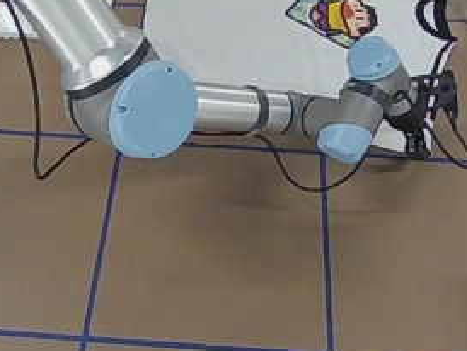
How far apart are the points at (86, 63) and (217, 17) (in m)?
0.807
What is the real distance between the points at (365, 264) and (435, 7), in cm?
71.5
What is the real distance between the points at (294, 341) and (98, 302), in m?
0.331
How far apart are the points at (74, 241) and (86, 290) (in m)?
0.099
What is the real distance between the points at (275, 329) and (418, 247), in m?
0.304
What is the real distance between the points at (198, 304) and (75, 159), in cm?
38.2
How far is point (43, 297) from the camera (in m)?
1.062
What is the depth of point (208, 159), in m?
1.226
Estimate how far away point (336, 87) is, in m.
1.325
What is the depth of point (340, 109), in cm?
99.2
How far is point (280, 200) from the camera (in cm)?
117.8
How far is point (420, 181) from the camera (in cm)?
120.0
